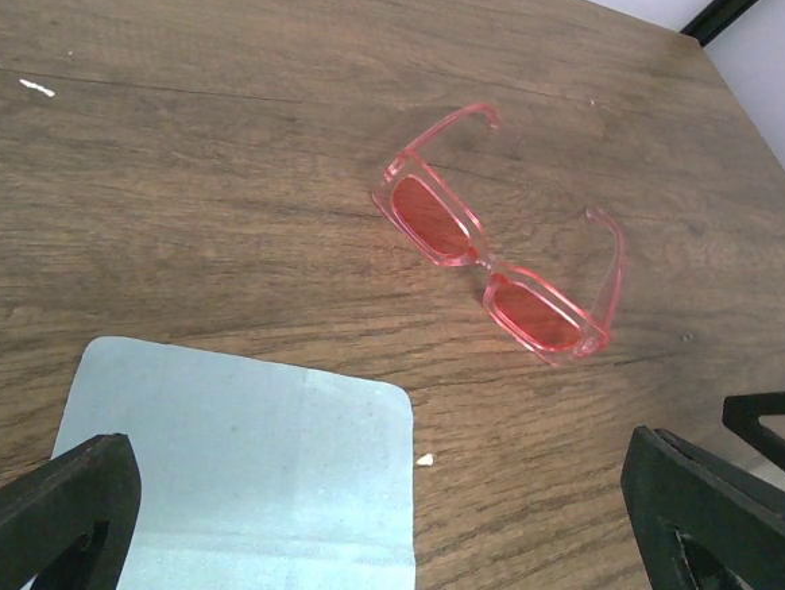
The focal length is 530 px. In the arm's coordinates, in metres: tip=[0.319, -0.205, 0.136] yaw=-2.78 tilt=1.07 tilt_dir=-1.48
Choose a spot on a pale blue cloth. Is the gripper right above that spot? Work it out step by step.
Pale blue cloth: pixel (274, 467)
Going straight down, the gripper lands at: (228, 535)
Gap right in the picture ≈ 0.015 m
Gap up in the picture ≈ 0.024 m
Picture right, in the arm's axes = (cos(yaw), sin(yaw)) = (cos(-2.78), sin(-2.78)) = (-0.935, -0.354)
Picture up, in the arm's axes = (-sin(yaw), cos(yaw)) = (0.354, -0.935)
Move = gap right * picture right + gap up * picture up = 0.015 * (-0.935, -0.354) + 0.024 * (0.354, -0.935) = (-0.006, -0.028) m
Goal = tip + move = (0.319, -0.205) + (-0.006, -0.028) = (0.313, -0.233) m
Distance to move = sqrt((-0.006)^2 + (-0.028)^2) = 0.029 m
Lined up (within 0.02 m)? 0.029 >= 0.02, so no
